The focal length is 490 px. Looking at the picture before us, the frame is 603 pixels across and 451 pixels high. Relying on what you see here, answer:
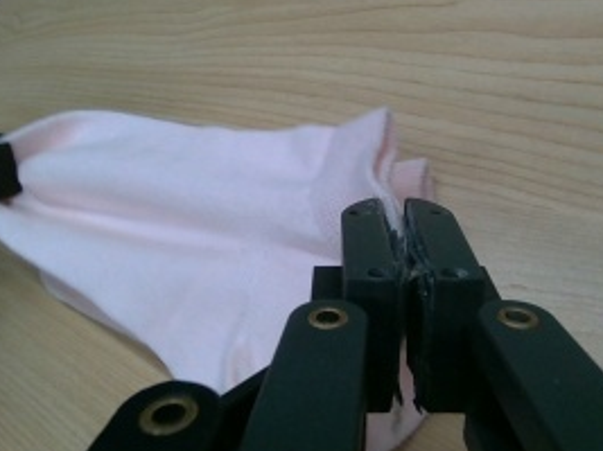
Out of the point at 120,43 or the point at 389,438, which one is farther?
the point at 120,43

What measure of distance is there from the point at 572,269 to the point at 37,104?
32.8 cm

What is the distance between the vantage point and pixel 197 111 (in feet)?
0.791

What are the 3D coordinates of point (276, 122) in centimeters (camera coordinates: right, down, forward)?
(-1.0, -4.4, 20.9)

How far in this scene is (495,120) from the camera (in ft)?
0.515

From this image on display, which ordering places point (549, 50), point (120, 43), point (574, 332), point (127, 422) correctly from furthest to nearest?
point (120, 43) → point (549, 50) → point (574, 332) → point (127, 422)

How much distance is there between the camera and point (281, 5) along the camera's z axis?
0.253 m

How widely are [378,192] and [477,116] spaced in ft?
0.261

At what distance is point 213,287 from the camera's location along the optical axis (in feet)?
0.410

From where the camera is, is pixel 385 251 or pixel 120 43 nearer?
pixel 385 251

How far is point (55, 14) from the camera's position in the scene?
1.302ft

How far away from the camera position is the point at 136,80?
0.285 m

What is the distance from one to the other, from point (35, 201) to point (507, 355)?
0.204m

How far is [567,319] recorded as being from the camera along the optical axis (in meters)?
0.119

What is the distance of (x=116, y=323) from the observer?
18.6 cm

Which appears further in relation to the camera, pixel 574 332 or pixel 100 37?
pixel 100 37

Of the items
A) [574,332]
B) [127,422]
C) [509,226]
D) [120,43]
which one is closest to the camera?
[127,422]

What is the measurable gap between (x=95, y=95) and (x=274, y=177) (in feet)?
0.685

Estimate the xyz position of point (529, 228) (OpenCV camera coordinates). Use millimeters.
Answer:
(65, 1, 134)

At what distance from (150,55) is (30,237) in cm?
13.7

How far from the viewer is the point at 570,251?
12.6 cm

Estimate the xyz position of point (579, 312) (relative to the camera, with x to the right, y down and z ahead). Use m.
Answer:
(0.071, 0.022, 0.118)

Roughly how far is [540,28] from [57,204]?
0.197m
